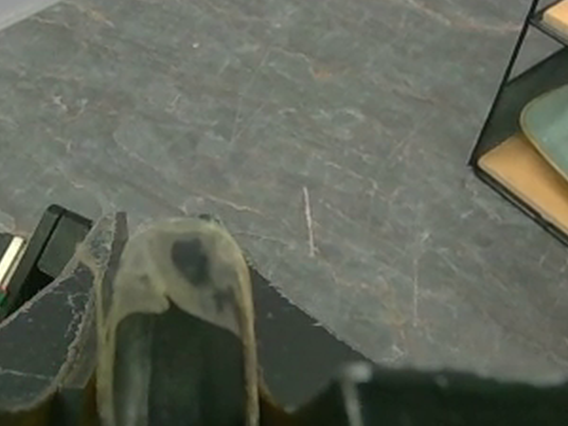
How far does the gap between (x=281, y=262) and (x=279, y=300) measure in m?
0.016

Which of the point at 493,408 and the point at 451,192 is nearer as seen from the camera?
the point at 493,408

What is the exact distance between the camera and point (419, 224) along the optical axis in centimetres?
60.6

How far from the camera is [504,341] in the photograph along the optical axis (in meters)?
0.551

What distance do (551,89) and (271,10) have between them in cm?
28.0

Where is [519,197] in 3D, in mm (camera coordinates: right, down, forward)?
(182, -14, 615)

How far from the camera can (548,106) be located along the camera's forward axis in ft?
2.092

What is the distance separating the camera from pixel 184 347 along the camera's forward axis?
0.081 m

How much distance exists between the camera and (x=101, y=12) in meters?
0.743

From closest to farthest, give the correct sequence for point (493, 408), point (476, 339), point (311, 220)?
1. point (493, 408)
2. point (476, 339)
3. point (311, 220)

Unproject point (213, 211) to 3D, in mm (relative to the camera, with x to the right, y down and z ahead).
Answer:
(-58, -2, 600)

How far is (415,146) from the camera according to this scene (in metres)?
0.653

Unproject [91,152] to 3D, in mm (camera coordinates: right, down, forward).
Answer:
(-168, -52, 631)

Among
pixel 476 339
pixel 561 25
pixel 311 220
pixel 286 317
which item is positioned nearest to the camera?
pixel 286 317

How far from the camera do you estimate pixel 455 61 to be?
720 millimetres

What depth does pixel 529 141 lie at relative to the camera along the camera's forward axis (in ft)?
2.101

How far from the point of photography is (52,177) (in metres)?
0.612

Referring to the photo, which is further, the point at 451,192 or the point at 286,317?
the point at 451,192

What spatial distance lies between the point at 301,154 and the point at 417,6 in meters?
0.238

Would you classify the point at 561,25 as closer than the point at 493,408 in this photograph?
No

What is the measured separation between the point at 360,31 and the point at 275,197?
0.228 meters

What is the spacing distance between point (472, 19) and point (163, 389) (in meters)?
0.740

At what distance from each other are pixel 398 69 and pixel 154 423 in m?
0.665
